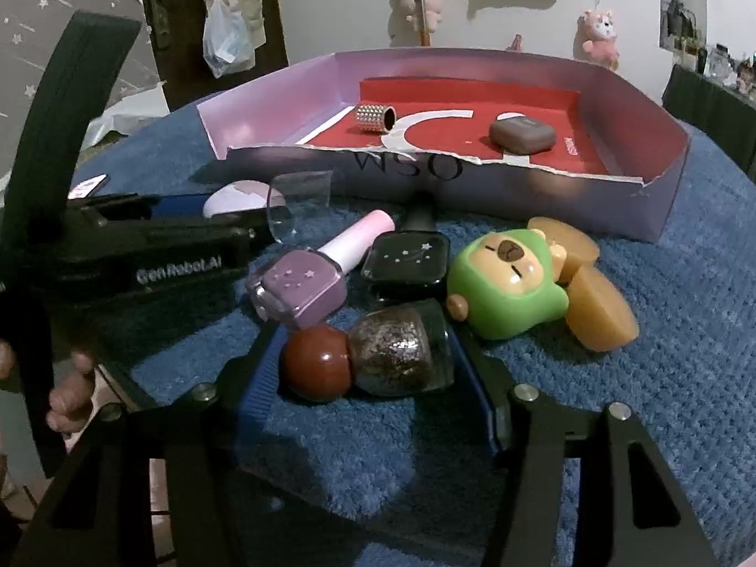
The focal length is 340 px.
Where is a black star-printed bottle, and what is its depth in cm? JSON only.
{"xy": [406, 262], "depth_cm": 13.5}
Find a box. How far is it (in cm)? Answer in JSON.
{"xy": [262, 126], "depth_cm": 28.7}
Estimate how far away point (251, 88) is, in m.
0.266
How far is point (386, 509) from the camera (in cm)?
7.8
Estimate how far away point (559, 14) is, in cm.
96.6
